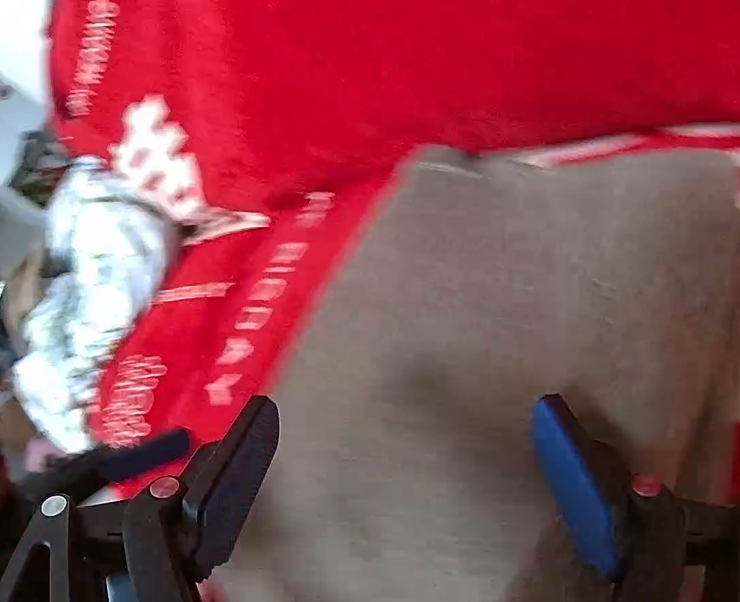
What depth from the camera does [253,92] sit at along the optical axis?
1.061 feet

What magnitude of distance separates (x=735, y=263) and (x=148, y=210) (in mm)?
814

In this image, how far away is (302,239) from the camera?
0.45 meters

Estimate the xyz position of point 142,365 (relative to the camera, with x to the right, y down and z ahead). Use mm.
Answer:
(-374, 106, 608)

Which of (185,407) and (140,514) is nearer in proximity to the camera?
(140,514)

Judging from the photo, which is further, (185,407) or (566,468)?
(185,407)

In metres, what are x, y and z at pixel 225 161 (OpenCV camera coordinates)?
(-0.163, -0.153, 0.429)

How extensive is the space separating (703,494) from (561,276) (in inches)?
4.25

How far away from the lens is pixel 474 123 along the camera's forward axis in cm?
24.8

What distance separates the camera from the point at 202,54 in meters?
0.35

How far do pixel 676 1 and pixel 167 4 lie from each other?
47.0cm

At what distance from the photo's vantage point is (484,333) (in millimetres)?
163

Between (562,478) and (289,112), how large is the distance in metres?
0.32

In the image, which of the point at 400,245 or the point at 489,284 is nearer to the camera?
the point at 489,284

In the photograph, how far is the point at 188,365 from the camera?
0.52 meters

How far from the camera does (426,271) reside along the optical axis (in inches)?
7.76

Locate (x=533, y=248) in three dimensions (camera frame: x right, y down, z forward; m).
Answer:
(0.074, -0.024, 0.181)

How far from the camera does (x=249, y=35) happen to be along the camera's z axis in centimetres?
28.0

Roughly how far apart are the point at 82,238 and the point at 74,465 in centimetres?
74.6

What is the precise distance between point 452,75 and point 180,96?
40.5 cm

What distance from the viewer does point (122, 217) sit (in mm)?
668

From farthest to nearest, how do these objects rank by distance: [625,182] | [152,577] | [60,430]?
[60,430], [625,182], [152,577]

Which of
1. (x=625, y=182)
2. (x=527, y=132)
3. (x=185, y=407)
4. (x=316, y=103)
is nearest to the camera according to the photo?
(x=625, y=182)
